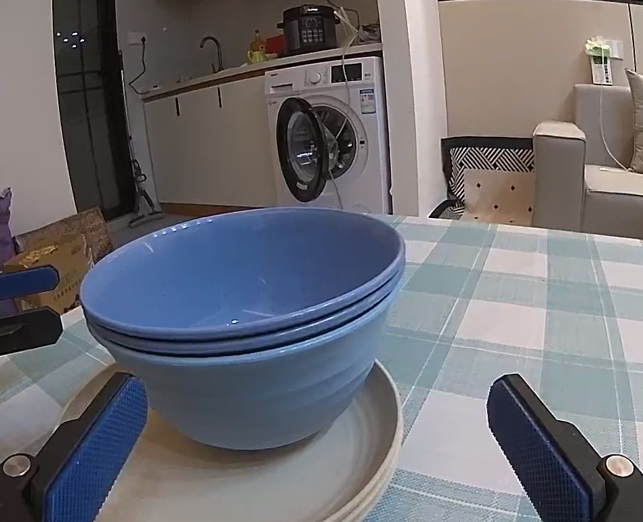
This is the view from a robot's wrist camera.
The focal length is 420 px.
Does the gap between the lens and point column 264, row 403 exceed 10 inches? Return JSON.
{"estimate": false}

In three-dimensional space, how far apart are point column 575, row 404 and point column 264, row 403 (inches)? Return JSON.
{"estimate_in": 8.3}

Report the depth difference of point column 249, row 309 with respect to point column 633, row 456. (Unit: inches) Return JSON.
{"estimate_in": 4.0}

What's the camera depth reading for point column 474, row 162 (inches)? Return JSON.
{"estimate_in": 80.9}

Point column 314, row 326 is how far from the camera (inches)? Return JSON.
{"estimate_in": 5.7}

